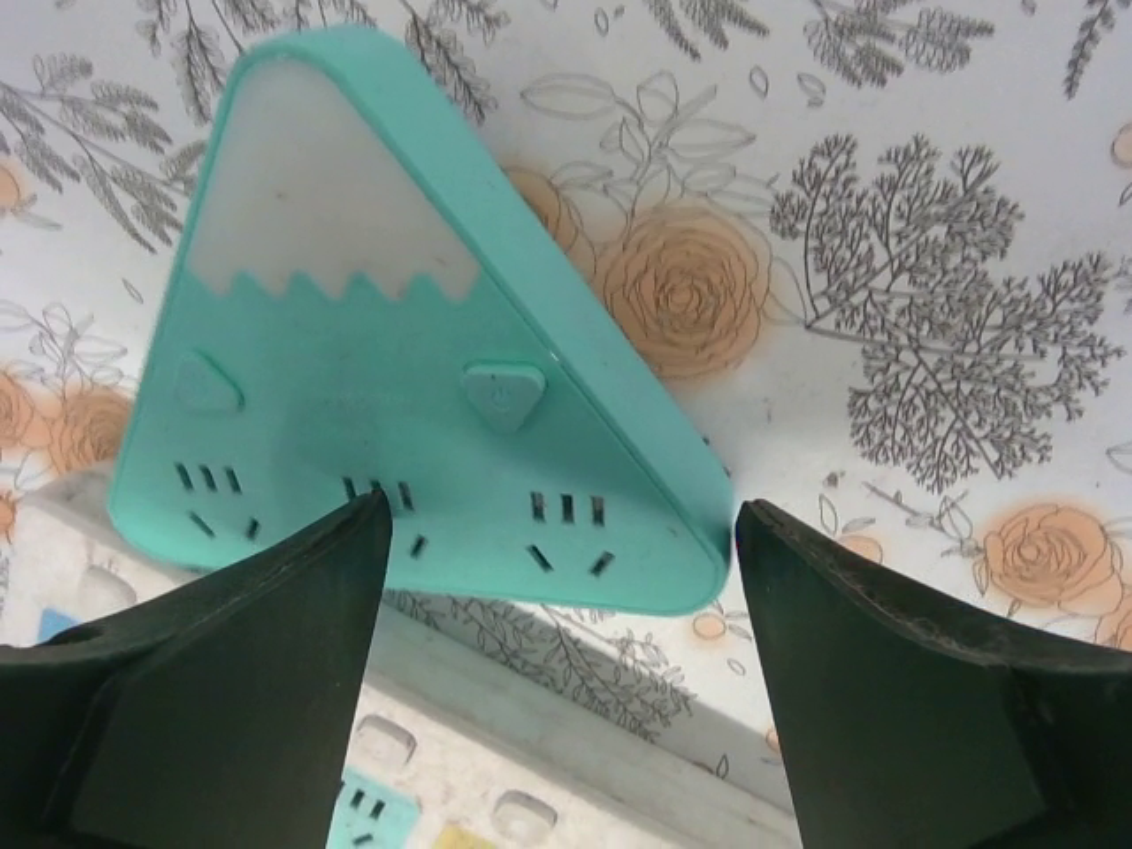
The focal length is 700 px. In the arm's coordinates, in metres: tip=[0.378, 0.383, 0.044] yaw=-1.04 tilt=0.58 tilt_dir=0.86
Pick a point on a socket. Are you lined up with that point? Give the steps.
Socket: at (354, 354)
Going straight down, the gripper lands at: (561, 511)
Offset right in the image ≈ -0.036 m
Offset up in the image ≈ 0.036 m
Image right, in the arm's axes = (cos(yaw), sin(yaw)) = (cos(-1.04), sin(-1.04)) = (0.506, -0.862)
Image up, in the arm's axes = (-sin(yaw), cos(yaw)) = (0.862, 0.506)
Move = offset right * image right + offset up * image up = -0.036 * (0.506, -0.862) + 0.036 * (0.862, 0.506) = (0.013, 0.049) m
New position = tip + move = (0.378, 0.383) + (0.013, 0.049) = (0.391, 0.432) m
Length of the move = sqrt(0.013^2 + 0.049^2) = 0.051 m
Lined up (within 0.02 m)? 0.051 >= 0.02, so no
